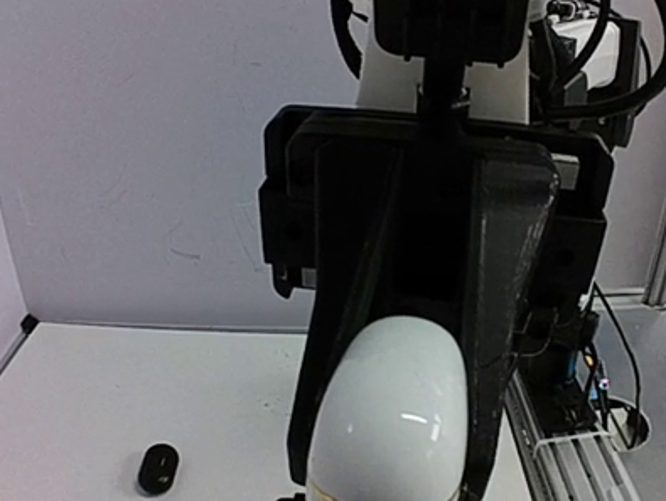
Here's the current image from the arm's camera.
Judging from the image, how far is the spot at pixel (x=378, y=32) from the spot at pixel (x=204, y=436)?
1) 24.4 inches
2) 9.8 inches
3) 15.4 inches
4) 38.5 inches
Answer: 1)
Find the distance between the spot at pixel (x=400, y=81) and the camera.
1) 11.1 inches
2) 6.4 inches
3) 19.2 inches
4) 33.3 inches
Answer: 2)
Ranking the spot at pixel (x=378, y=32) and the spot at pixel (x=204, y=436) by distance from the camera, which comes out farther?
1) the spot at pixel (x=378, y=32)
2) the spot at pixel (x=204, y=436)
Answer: 2)
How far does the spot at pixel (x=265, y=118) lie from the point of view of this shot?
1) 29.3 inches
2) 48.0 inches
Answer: 1)
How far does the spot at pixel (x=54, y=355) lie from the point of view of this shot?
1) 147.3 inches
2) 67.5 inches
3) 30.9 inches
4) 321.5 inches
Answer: 3)
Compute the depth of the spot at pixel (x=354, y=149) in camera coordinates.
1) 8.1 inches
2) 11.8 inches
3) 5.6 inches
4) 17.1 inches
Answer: 3)
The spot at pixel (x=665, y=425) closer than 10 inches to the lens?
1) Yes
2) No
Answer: 2)
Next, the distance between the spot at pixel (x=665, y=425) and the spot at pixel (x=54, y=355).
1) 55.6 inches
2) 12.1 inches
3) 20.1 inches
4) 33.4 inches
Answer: 4)
